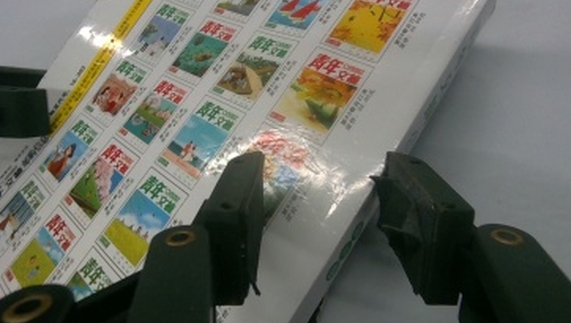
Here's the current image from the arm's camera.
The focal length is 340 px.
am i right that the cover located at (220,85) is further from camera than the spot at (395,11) yes
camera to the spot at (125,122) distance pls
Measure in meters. It's about 0.166 m away.
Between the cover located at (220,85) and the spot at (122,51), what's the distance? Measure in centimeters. Close to 7.6 cm.
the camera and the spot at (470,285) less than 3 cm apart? no
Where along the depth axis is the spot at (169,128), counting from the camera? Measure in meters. Maybe 0.149 m.
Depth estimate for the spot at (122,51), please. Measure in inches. Roughly 7.2 in from the viewpoint.
